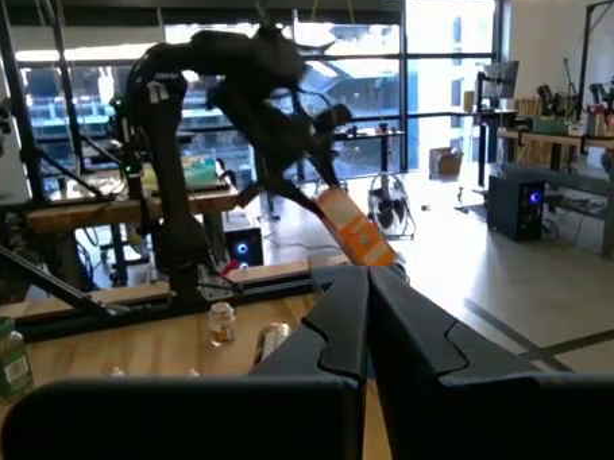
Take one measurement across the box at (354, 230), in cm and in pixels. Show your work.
Real size ~ 4.7 cm
Edges: (338, 243), (367, 220)
Size in the image = sqrt((367 - 338)**2 + (243 - 220)**2) = 37 px
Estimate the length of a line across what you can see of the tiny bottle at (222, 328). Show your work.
Real size ~ 6.7 cm
Edges: (222, 302), (222, 344)
Size in the image = 344 - 302 = 42 px
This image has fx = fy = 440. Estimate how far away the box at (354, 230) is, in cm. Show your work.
Distance = focal length * real size / size in the image = 440 * 4.7 / 37 = 55.9 cm
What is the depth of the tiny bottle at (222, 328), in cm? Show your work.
Distance = focal length * real size / size in the image = 440 * 6.7 / 42 = 70.2 cm
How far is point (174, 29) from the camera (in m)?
3.740
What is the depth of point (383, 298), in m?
0.089
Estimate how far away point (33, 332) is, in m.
0.728
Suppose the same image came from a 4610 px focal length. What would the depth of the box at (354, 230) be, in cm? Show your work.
Distance = focal length * real size / size in the image = 4610 * 4.7 / 37 = 585.6 cm
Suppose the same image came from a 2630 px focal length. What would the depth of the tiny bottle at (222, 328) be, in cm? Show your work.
Distance = focal length * real size / size in the image = 2630 * 6.7 / 42 = 419.5 cm
